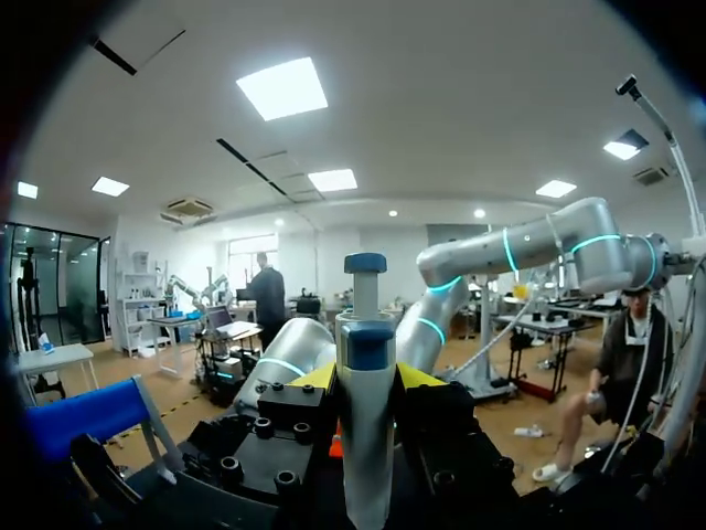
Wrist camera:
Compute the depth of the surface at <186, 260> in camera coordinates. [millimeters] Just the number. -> 4367
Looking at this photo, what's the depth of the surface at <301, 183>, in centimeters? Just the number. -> 314.2
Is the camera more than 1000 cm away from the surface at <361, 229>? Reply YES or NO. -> NO.
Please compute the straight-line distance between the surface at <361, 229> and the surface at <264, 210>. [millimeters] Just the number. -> 2317
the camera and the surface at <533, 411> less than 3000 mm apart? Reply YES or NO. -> YES.
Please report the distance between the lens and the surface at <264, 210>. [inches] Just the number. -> 152.2
